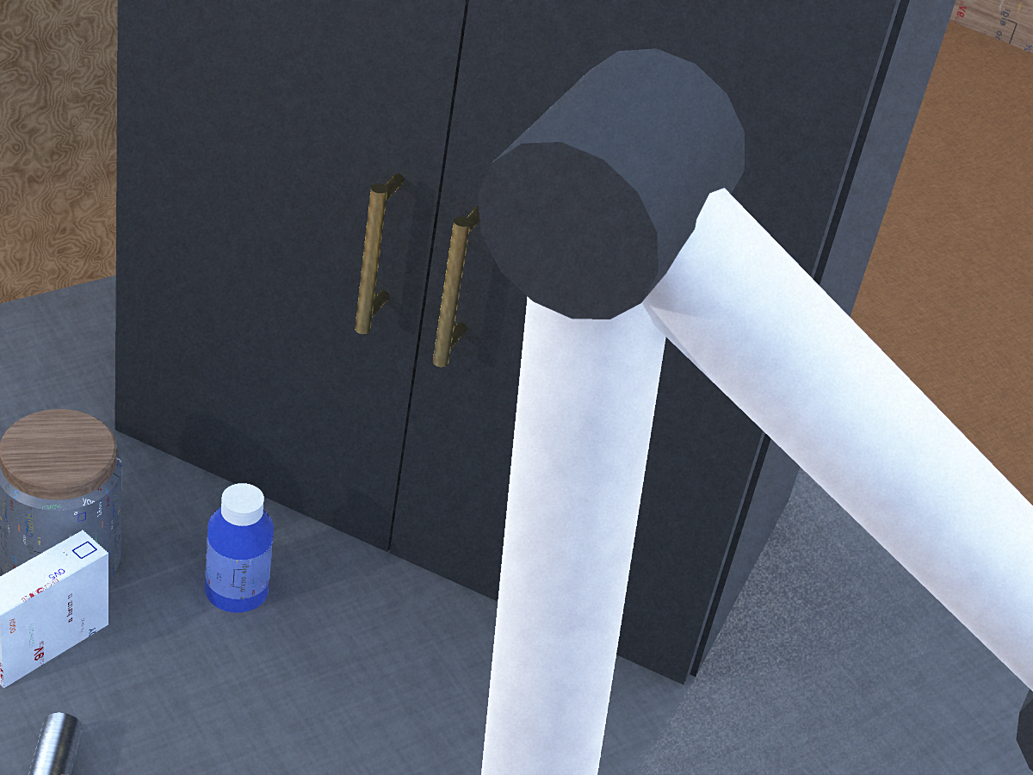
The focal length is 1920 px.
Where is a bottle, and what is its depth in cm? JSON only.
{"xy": [238, 550], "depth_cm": 137.7}
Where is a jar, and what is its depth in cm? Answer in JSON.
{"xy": [58, 486], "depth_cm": 133.0}
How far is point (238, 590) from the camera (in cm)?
140.5
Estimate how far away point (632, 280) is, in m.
0.634
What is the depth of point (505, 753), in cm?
82.6
